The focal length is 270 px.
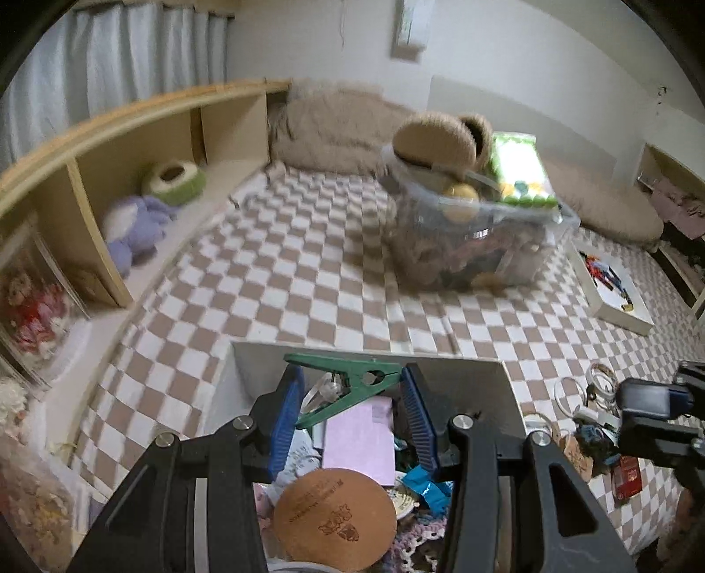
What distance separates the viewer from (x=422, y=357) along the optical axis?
231mm

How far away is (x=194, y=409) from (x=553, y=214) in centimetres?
58.7

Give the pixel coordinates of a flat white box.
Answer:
[617, 287]

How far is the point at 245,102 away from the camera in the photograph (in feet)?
2.108

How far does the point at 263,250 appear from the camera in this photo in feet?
1.603

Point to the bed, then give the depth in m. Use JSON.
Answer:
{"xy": [273, 282], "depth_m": 0.437}

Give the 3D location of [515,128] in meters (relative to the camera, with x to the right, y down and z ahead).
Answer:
(0.748, -0.787, 0.862)

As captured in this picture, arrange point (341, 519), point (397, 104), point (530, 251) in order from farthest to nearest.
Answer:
point (397, 104), point (530, 251), point (341, 519)

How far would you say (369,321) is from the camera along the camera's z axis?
40.8cm

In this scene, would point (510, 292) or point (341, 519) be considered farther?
point (510, 292)

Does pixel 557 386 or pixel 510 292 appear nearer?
pixel 557 386

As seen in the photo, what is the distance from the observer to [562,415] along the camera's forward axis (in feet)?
0.966

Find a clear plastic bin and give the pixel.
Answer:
(476, 247)

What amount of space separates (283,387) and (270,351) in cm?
13.2

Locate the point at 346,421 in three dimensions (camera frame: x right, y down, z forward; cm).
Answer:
(-0.3, 11.1, 23.4)

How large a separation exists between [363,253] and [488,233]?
0.792 feet

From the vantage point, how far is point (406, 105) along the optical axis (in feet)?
2.919

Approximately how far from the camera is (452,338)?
0.401m

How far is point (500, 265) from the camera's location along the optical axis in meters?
0.459

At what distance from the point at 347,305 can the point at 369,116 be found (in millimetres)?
692
